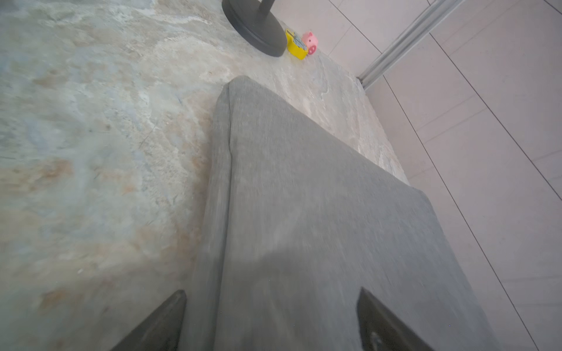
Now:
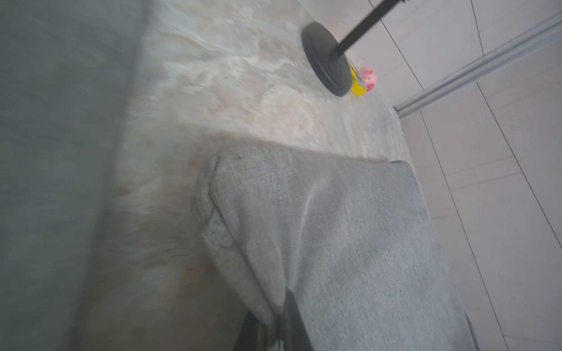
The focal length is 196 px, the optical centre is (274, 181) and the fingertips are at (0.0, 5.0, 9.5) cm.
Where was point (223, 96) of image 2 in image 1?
[97, 34]
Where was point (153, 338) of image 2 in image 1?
out of view
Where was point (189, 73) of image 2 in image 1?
[50, 10]
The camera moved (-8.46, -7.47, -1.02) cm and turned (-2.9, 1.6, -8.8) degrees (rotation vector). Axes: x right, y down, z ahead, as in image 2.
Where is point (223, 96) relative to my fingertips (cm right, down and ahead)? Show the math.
In image 1: (97, 34)
Lens distortion: small
With the camera's turn undone = (97, 34) rotated by (2.9, -1.6, 8.8) degrees = (106, -14)
Parallax in x = 106 − 223 = -117 px
Pixels from centre = 106 − 274 = -168 px
Depth = (focal length × move right − pixels from centre × move ahead) ÷ parallax = (196 × (-8.46) − (-168) × (-1.02)) ÷ (-117) = (-1658.16 − 171.36) ÷ (-117) = -1829.52 ÷ (-117) = 15.6 cm
Right of the camera ≈ -4.1 cm
Down from the camera ≈ -6.3 cm
Offset = (right, down, depth) − fingertips = (-4.1, -6.3, 15.6) − (0.0, 5.0, 9.5) = (-4.1, -11.3, 6.1) cm
Is that point where the fingertips would close? no
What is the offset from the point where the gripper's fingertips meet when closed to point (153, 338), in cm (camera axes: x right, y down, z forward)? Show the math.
In image 1: out of view, so can't triangulate
Depth by eye ≈ 8.7 cm
Right of the camera ≈ -5.4 cm
Down from the camera ≈ 6.5 cm
Offset = (right, down, depth) − fingertips = (-5.4, 6.5, 8.7) − (0.0, 5.0, 9.5) = (-5.4, 1.5, -0.8) cm
Is that point where the fingertips would close? no
